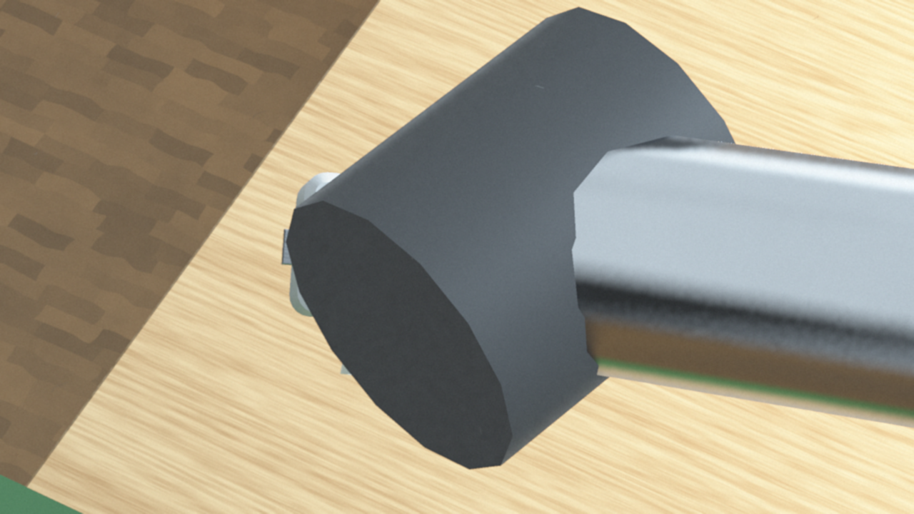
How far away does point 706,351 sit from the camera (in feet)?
4.03

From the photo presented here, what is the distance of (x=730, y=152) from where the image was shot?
48.94 inches

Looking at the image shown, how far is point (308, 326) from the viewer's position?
1991 mm

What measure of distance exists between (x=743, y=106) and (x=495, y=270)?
86.0 cm

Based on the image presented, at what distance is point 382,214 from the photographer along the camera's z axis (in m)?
1.23

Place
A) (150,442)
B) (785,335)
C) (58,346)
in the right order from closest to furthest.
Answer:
1. (785,335)
2. (150,442)
3. (58,346)

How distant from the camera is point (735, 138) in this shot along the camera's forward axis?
206.0 cm

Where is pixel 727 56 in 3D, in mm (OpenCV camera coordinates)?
(143, -106, 2092)

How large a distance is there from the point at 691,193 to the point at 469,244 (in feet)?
0.23

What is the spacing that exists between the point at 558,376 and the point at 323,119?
32.96 inches

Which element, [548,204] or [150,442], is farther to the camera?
[150,442]

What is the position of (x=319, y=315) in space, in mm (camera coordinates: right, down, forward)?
(-45, 19, 1304)

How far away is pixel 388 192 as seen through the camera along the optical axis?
4.065 ft

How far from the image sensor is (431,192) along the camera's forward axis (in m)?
1.24

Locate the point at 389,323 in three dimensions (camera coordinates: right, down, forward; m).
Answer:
(-0.022, 0.021, 1.265)

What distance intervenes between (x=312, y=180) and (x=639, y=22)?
69.9 centimetres

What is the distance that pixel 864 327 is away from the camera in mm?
1198

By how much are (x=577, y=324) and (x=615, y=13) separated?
2.901 ft

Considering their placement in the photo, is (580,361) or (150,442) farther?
(150,442)

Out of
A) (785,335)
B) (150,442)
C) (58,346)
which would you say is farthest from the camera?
(58,346)

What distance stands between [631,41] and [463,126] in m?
0.06

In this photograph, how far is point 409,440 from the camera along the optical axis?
6.397ft
